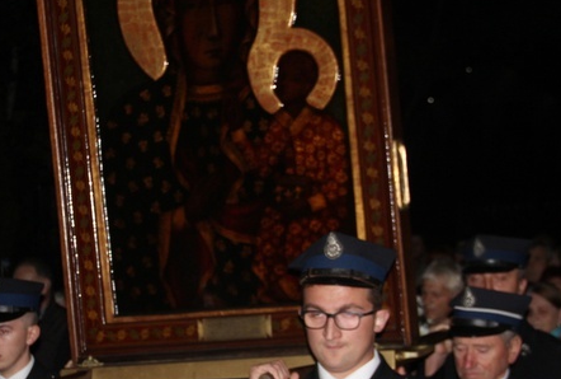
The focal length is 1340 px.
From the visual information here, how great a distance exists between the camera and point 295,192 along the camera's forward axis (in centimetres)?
520

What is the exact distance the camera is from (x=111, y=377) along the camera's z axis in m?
5.26

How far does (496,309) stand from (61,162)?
6.13 feet

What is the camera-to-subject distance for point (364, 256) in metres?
4.25

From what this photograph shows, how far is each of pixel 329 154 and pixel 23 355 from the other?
1.57m

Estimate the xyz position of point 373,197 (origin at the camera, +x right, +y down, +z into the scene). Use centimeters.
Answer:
(35, 3, 508)

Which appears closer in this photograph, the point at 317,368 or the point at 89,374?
the point at 317,368

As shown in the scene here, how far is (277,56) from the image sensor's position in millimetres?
5200

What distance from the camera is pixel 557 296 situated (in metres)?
7.82

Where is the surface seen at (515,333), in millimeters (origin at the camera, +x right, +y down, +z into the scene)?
(988, 604, 5605)

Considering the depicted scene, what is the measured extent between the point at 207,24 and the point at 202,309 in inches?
44.2

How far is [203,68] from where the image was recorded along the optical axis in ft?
17.3

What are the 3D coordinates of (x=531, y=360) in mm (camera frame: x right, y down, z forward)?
(1160, 790, 6181)

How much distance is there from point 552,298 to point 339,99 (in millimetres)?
3132

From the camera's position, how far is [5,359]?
5498mm

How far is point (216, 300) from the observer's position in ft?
17.4

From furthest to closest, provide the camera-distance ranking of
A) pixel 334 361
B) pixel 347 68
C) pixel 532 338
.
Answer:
pixel 532 338, pixel 347 68, pixel 334 361

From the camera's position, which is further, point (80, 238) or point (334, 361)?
point (80, 238)

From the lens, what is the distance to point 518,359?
6228mm

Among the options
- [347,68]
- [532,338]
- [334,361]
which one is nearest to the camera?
[334,361]

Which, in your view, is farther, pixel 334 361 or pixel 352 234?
pixel 352 234

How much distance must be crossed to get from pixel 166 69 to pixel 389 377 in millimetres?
1741

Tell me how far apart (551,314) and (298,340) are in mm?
3001
